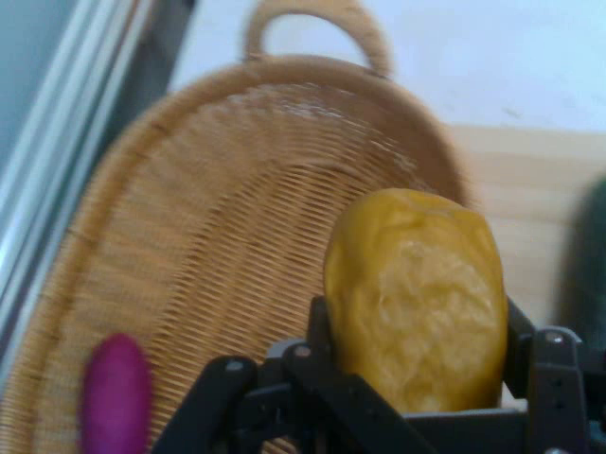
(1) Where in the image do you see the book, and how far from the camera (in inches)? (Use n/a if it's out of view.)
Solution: n/a
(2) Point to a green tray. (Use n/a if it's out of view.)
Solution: n/a
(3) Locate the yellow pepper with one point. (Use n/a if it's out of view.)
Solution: 417,299
